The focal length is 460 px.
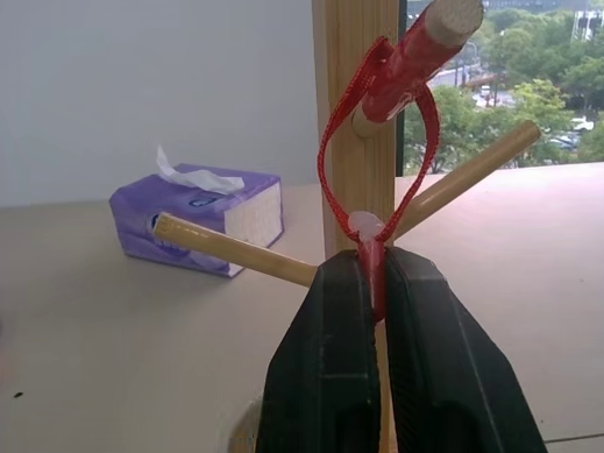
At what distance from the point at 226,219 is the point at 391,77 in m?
0.308

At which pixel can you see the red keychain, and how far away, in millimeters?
[366, 127], 125 millimeters

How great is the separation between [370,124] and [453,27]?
4.9 centimetres

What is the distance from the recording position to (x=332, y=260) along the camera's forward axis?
0.091 meters

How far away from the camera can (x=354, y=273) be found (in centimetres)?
8.3

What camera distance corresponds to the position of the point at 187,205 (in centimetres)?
41.1

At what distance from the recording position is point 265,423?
0.061m

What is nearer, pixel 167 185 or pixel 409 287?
pixel 409 287

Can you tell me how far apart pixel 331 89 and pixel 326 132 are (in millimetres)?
16

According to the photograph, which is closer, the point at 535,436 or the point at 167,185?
the point at 535,436

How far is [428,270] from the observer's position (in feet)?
0.267

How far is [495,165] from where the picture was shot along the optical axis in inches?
5.62

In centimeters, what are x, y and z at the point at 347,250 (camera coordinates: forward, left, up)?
(9.6, -1.0, -0.5)

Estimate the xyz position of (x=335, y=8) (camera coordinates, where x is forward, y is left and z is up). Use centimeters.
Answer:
(12.5, -0.9, 5.9)

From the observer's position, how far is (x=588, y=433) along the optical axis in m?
0.224

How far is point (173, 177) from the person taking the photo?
0.443 m
